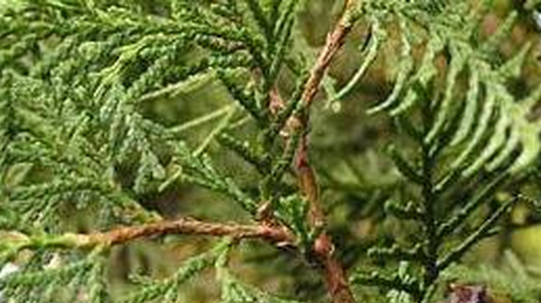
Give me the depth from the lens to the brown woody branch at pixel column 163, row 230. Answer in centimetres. It's about 30.6 centimetres away.
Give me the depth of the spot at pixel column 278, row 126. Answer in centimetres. It's about 30.7 centimetres away.
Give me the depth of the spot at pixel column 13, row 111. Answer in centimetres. It's about 29.7 centimetres away.
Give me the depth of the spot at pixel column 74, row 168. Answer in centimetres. It's about 30.6 centimetres away.
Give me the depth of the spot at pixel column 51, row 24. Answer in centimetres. It's about 30.0 centimetres away.
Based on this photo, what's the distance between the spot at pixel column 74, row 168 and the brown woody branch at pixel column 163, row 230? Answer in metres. My estimate is 0.015 metres.
